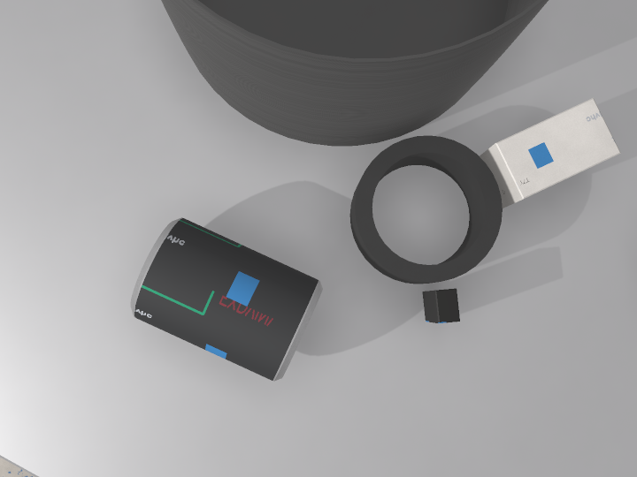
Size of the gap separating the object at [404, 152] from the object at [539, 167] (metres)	0.007
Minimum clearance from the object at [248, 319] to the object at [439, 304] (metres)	0.073
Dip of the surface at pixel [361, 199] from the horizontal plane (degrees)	0
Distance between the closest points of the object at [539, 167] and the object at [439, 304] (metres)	0.072
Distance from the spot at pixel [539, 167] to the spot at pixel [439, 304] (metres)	0.112
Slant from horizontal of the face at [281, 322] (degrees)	2
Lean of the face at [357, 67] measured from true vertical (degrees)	0
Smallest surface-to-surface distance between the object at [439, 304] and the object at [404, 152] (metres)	0.005
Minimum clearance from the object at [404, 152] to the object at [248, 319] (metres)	0.038
